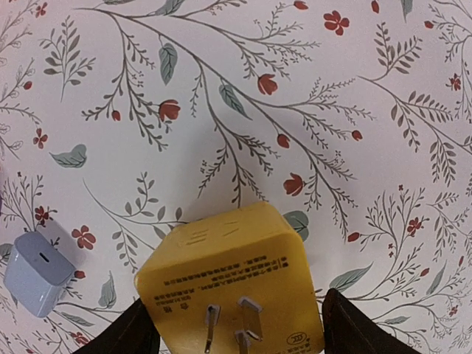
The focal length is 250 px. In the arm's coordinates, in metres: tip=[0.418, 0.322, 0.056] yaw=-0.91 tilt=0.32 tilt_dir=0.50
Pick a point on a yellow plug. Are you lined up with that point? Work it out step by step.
Yellow plug: pixel (231, 284)
Going straight down, the gripper lands at: (240, 305)
Error right in the image ≈ -0.003 m
Error up in the image ≈ 0.019 m
Image right, in the arm's axes = (cos(yaw), sin(yaw)) = (cos(-0.91), sin(-0.91)) = (0.614, -0.790)
Image up, in the arm's axes = (-sin(yaw), cos(yaw)) = (0.790, 0.614)
Move = error right * image right + error up * image up = -0.003 * (0.614, -0.790) + 0.019 * (0.790, 0.614) = (0.013, 0.014) m
Target = tip + move = (0.418, 0.322) + (0.013, 0.014) = (0.431, 0.336) m
Length of the move = sqrt(0.013^2 + 0.014^2) = 0.019 m
Lined up (within 0.02 m)? 0.019 < 0.02, so yes
